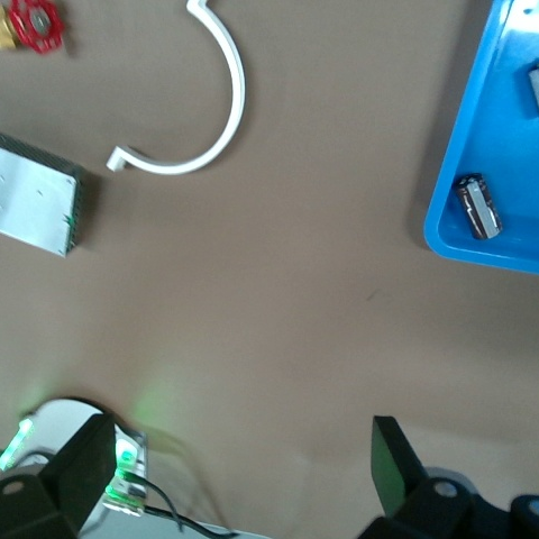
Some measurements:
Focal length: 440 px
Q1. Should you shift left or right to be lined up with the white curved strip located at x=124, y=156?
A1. Looks like left.

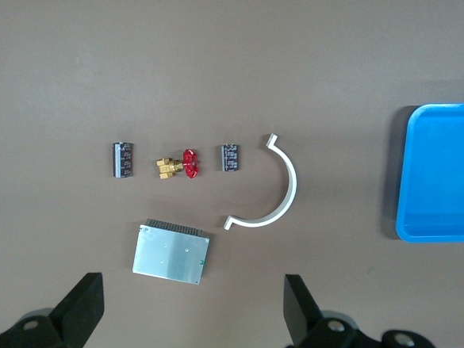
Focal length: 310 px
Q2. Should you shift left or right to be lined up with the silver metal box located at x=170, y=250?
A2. Looks like left.

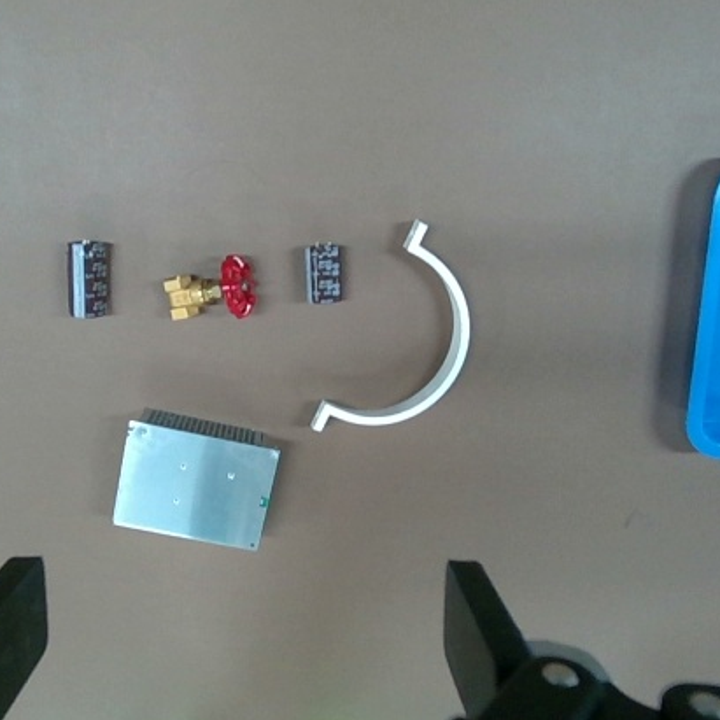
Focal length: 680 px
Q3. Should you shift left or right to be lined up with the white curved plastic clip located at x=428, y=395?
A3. Looks like right.

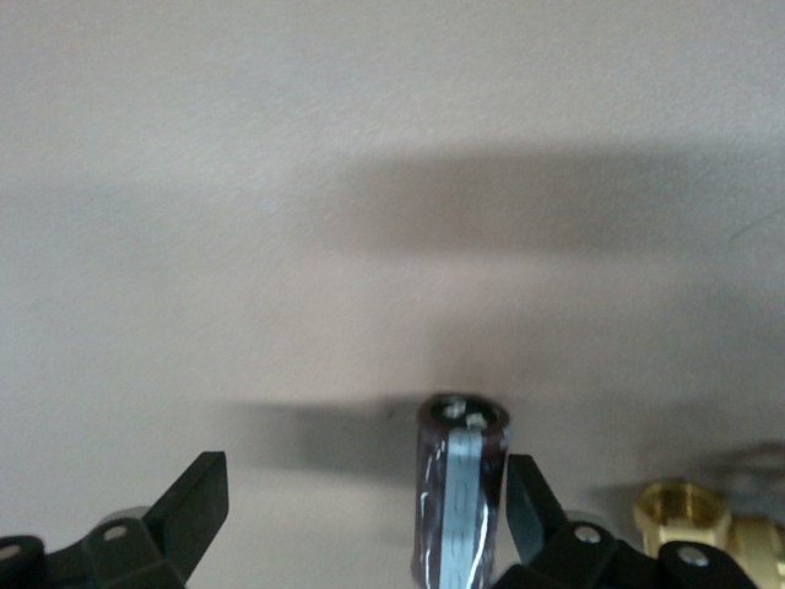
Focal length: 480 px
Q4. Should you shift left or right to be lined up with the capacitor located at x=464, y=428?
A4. Looks like right.

